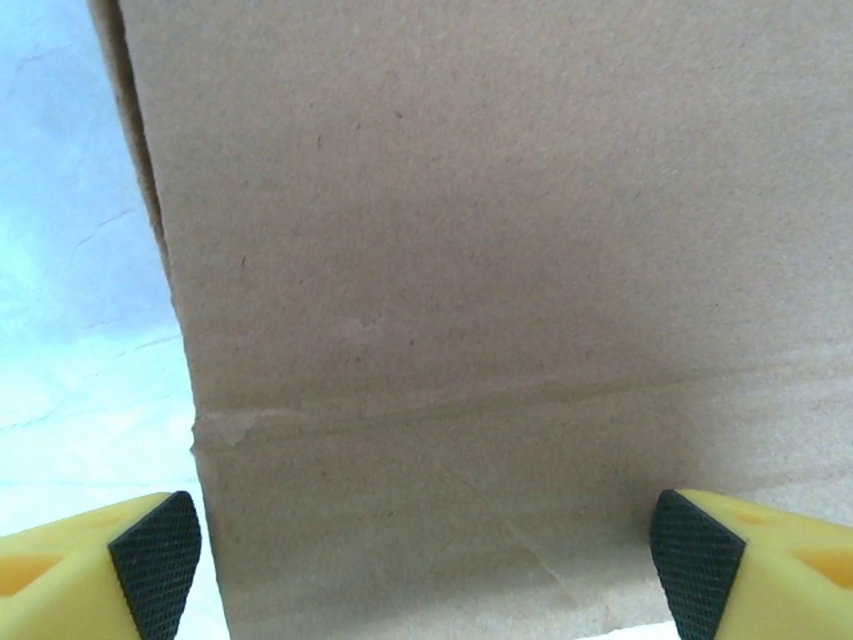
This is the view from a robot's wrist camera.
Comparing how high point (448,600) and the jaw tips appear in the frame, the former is lower.
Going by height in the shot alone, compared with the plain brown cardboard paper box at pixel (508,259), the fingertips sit lower.
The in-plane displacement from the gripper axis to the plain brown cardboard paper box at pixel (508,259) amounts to 2 centimetres right and 4 centimetres up.
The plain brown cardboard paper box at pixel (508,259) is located 5 centimetres from the end effector's fingertips.
